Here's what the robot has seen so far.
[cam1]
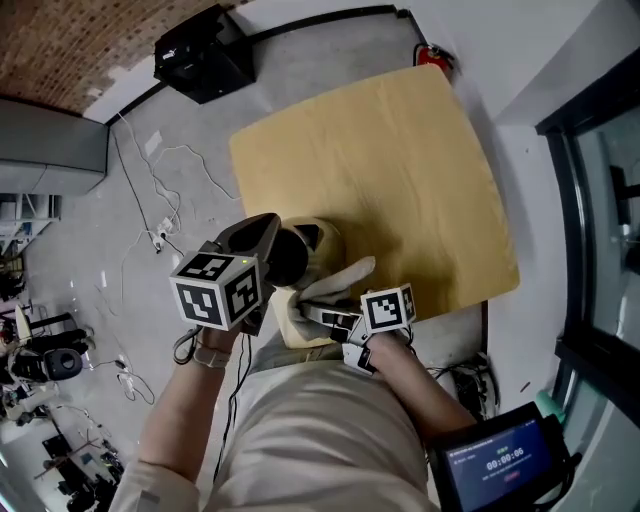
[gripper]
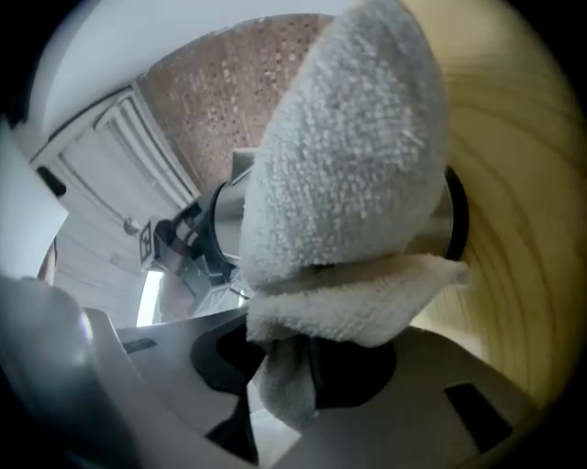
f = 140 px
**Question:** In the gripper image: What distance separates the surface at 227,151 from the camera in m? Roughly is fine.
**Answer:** 1.4 m

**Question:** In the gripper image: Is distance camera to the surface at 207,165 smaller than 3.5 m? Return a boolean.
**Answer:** true

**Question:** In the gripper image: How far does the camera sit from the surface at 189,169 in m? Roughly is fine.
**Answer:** 1.6 m

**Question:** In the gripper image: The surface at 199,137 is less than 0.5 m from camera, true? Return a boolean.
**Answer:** false

